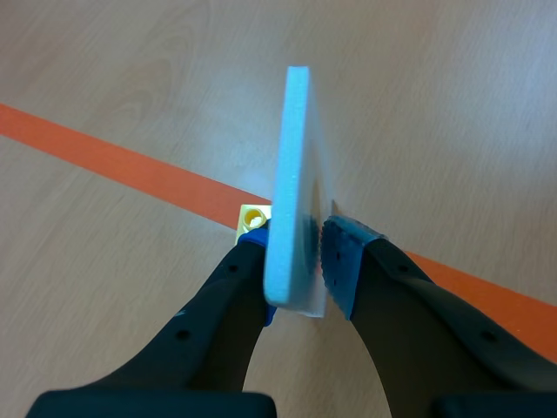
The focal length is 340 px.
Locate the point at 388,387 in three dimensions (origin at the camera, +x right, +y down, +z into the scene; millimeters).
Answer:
(29, 47, 93)

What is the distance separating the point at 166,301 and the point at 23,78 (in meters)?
0.203

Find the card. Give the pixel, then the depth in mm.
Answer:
[291, 183], 89 mm

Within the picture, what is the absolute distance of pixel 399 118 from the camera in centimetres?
17.0

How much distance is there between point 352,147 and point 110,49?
18.1 centimetres

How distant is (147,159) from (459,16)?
18.9cm

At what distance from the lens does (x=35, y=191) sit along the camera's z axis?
0.661 feet

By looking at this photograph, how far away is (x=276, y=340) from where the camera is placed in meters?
0.145

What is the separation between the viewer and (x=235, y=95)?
195 mm

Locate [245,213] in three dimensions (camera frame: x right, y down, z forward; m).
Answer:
(-0.017, -0.001, 0.165)

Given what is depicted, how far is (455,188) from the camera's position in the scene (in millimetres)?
152

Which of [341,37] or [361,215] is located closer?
[361,215]

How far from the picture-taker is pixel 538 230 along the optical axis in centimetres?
14.0

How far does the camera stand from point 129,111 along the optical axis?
20.7 centimetres

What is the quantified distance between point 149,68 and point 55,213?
0.347 ft

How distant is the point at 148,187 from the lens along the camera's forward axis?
18.6 cm

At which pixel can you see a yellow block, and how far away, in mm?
[253, 215], 165 mm

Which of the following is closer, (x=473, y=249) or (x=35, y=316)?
(x=473, y=249)

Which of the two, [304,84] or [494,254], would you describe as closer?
[304,84]
